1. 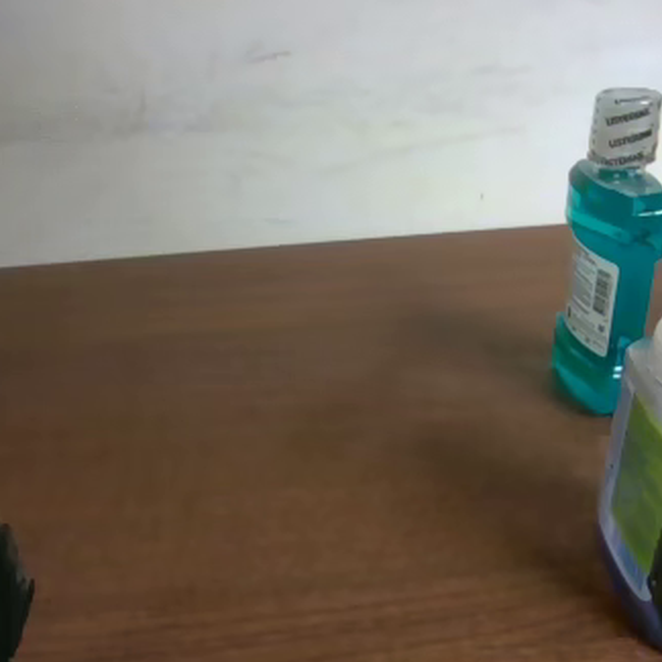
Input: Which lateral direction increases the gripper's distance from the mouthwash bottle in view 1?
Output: left
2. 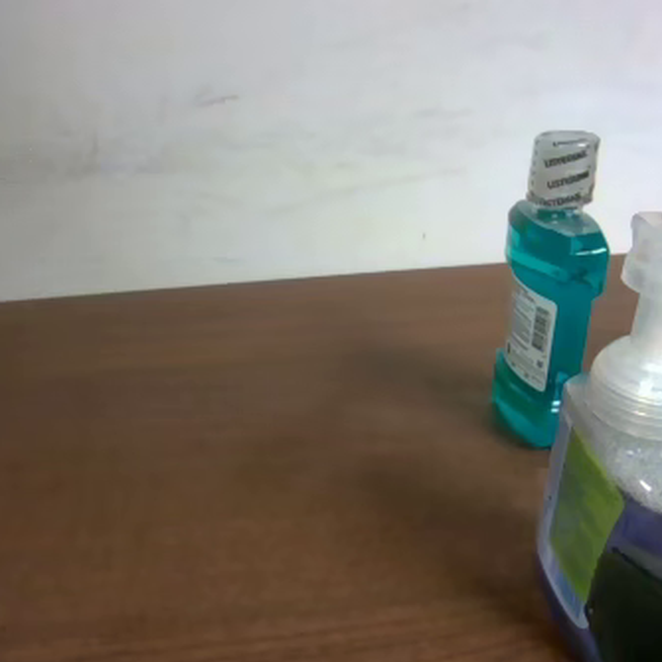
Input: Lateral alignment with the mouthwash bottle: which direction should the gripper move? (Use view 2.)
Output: right
